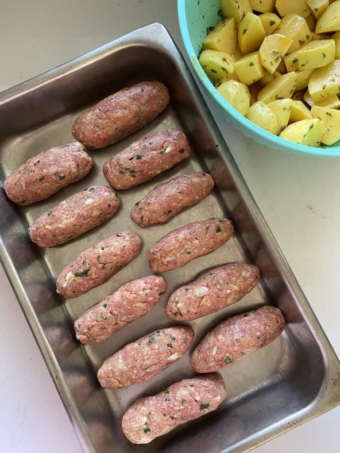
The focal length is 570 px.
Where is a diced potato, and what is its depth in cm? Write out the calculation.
Pixel: (304, 132)
Endpoints: (280, 134), (322, 130)
Apparent span = √((322 − 280)² + (134 − 130)²) = 42 px
Real span ≈ 4.7 cm
Depth = focal length × real span / apparent span = 570 × 4.7 / 42 = 63.8 cm
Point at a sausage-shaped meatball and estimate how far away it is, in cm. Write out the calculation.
Pixel: (172, 407)
Endpoints: (123, 431), (224, 382)
Apparent span = √((224 − 123)² + (431 − 382)²) = 112 px
Real span ≈ 13.1 cm
Depth = focal length × real span / apparent span = 570 × 13.1 / 112 = 66.7 cm
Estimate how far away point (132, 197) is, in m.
0.739
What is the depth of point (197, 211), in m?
0.736
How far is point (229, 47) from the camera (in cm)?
65.9
